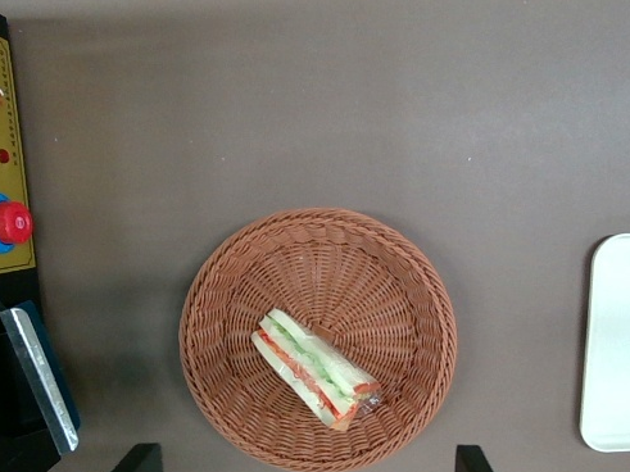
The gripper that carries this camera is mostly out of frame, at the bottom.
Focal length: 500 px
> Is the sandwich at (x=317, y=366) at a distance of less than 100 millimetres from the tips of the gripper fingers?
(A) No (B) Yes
A
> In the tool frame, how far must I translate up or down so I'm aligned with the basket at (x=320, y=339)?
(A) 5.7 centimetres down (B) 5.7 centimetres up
A
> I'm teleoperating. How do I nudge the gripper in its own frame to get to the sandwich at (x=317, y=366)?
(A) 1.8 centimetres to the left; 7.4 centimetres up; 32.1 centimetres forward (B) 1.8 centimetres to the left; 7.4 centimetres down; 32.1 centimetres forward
B
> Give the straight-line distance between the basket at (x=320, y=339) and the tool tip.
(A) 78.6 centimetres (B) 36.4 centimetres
B
